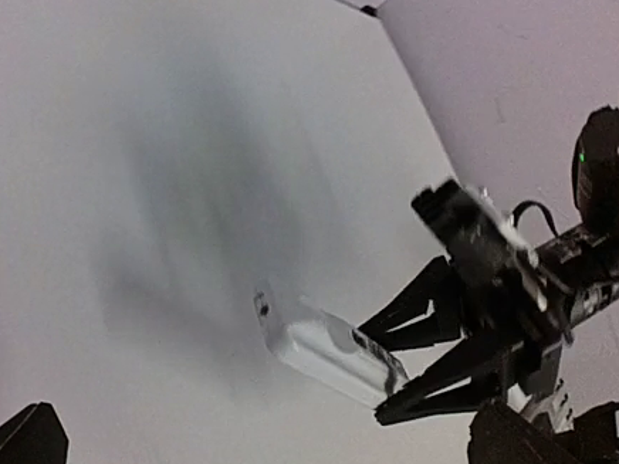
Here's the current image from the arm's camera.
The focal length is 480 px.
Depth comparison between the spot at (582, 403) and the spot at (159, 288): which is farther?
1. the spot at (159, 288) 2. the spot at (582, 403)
2.
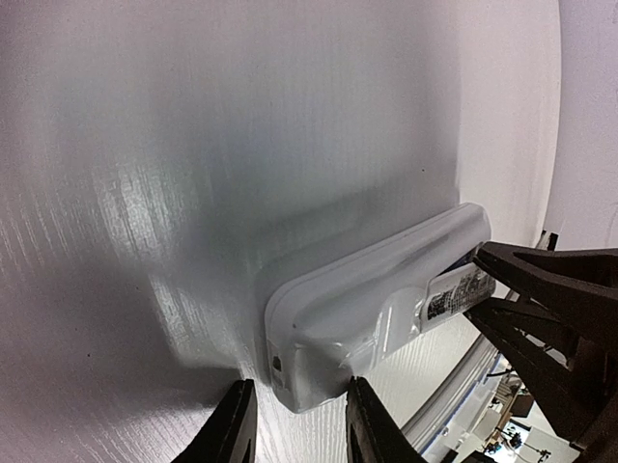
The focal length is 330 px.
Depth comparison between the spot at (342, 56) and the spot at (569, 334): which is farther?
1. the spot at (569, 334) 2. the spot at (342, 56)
1.
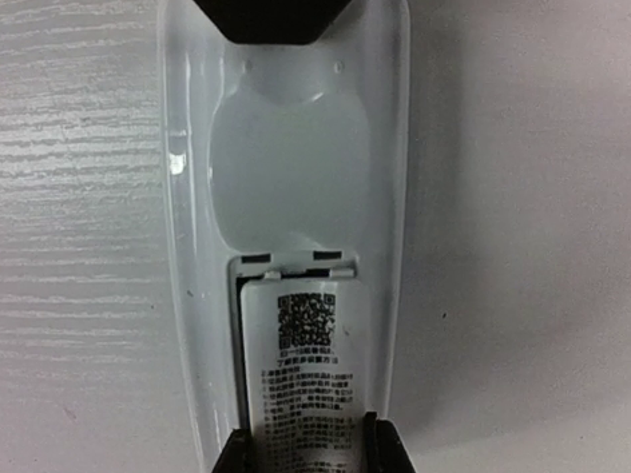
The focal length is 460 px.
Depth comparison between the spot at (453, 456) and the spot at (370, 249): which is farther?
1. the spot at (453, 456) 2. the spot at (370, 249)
1.
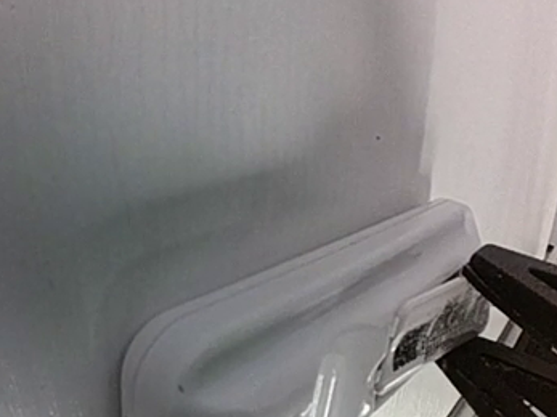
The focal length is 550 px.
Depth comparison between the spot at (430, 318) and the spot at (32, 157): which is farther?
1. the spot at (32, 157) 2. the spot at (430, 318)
2.
